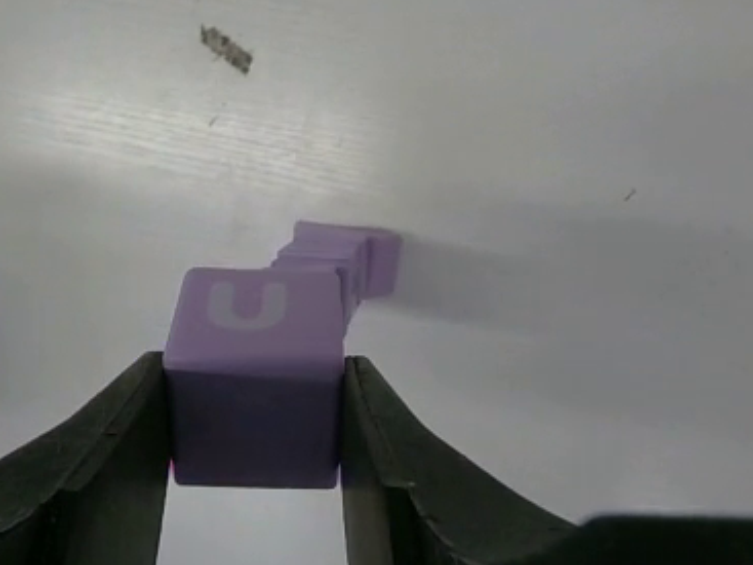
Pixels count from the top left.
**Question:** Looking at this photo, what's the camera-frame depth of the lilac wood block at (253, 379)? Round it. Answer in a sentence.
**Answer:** It's about 13cm away.

